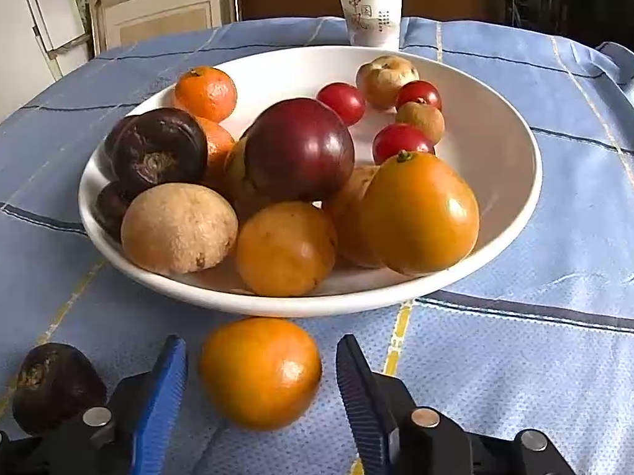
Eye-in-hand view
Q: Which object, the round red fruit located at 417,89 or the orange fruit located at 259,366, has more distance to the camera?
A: the round red fruit
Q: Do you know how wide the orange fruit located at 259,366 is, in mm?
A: 37 millimeters
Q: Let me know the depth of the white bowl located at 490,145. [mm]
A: 185 millimeters
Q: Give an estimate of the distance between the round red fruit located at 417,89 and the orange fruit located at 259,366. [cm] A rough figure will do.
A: 20 centimeters
